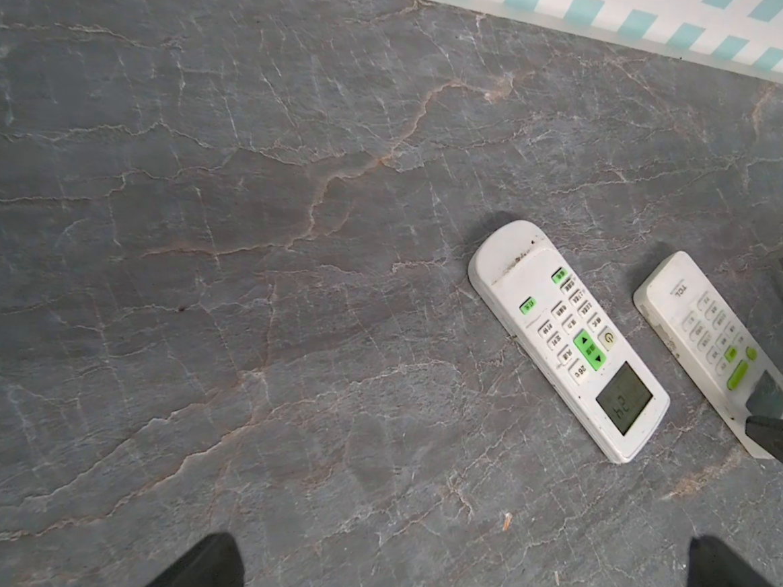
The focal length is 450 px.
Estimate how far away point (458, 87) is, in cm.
31.6
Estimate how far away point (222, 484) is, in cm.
20.6
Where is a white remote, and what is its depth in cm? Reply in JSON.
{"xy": [541, 302], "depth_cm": 26.8}
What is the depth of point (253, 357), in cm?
22.5
